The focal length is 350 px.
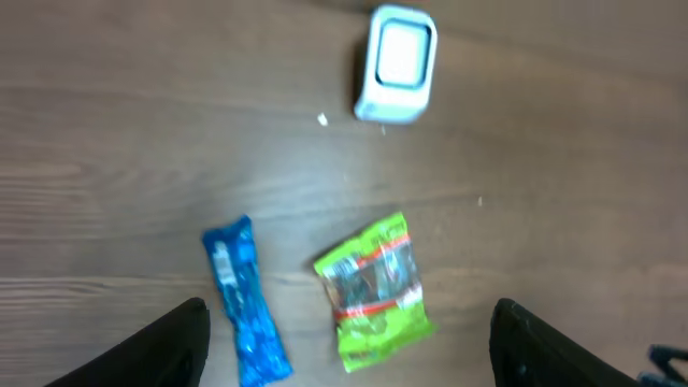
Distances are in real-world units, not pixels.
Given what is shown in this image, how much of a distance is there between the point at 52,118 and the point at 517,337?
1.617 feet

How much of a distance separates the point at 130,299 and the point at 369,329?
28.0 cm

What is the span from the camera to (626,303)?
2.000 ft

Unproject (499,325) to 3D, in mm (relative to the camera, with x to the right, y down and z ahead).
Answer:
(35, 30, 80)

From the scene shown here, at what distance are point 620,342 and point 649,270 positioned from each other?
14.9cm

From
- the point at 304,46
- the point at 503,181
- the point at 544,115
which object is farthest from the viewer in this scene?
the point at 544,115

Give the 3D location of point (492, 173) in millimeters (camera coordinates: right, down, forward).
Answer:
(235, -34, 554)

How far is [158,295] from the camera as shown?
1.306 feet

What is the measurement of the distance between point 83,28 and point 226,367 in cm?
43.2

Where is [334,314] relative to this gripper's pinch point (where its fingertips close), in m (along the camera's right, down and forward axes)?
(-0.013, 0.122, 0.357)

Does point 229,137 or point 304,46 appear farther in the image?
point 304,46

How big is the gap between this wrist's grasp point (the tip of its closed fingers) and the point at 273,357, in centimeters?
35.1

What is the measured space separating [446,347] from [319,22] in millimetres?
499

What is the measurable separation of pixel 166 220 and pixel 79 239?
0.089 m

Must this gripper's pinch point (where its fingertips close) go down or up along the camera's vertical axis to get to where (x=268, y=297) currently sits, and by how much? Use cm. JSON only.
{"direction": "down", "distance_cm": 9.4}

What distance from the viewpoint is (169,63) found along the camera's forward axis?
428mm

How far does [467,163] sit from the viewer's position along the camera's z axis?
21.31 inches

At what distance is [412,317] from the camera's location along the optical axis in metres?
0.458

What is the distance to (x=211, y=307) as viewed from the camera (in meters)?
0.413

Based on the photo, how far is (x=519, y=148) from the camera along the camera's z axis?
1.887ft

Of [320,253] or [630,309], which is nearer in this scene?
[320,253]

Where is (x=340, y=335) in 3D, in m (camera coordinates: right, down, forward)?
(-0.006, 0.177, 0.436)

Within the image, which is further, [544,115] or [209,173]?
[544,115]

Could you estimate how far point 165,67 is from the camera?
42.6cm

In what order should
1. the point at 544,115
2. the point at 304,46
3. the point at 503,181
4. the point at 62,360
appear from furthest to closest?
the point at 544,115 > the point at 503,181 > the point at 304,46 > the point at 62,360

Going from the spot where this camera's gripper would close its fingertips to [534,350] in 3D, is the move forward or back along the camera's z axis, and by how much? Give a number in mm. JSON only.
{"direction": "back", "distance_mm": 28}

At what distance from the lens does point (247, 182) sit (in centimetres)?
44.1
